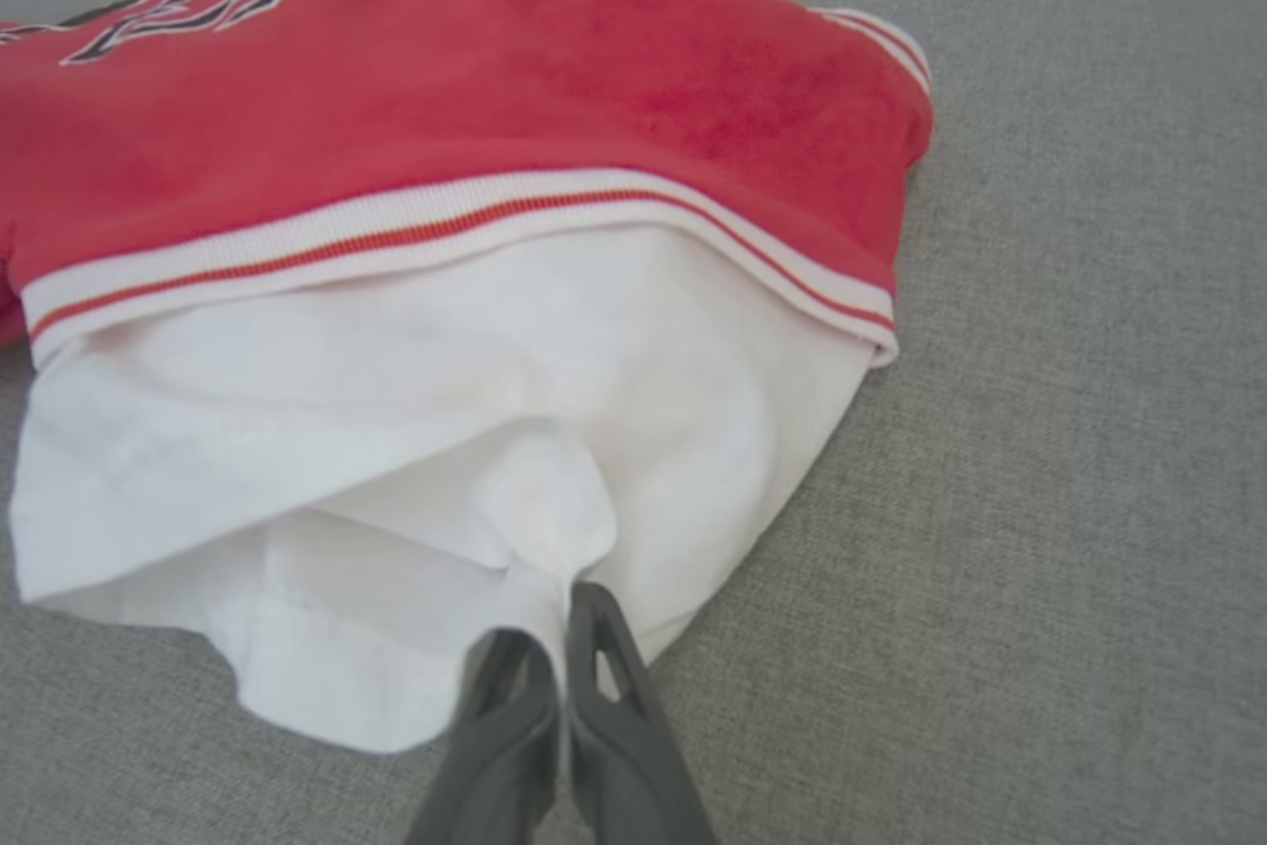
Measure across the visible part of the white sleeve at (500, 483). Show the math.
Physical size ≈ 13.8 cm
Edges: (20, 590), (845, 408)
Size in pixels = √((845 - 20)² + (590 - 408)²) = 845 px
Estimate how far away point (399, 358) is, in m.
0.114
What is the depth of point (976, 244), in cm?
15.6
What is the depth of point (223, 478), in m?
0.102
